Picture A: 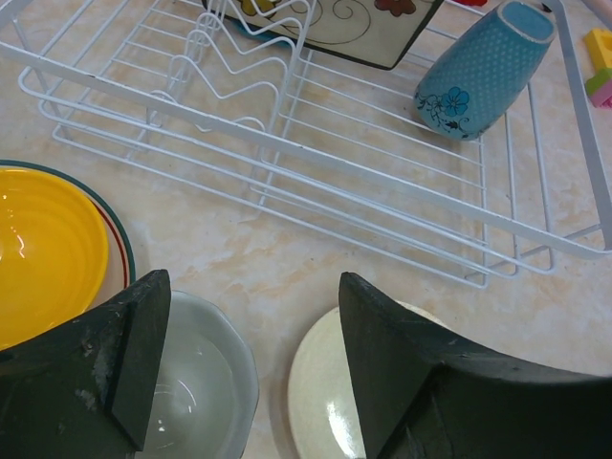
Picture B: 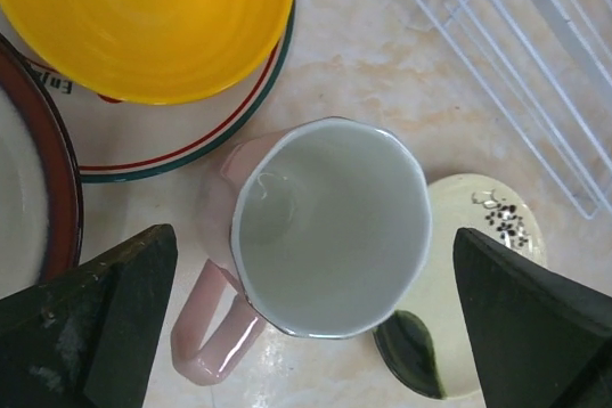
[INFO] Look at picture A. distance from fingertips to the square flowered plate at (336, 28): 33 centimeters
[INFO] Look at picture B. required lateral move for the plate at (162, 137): Left
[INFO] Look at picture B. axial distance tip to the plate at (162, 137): 10 centimeters
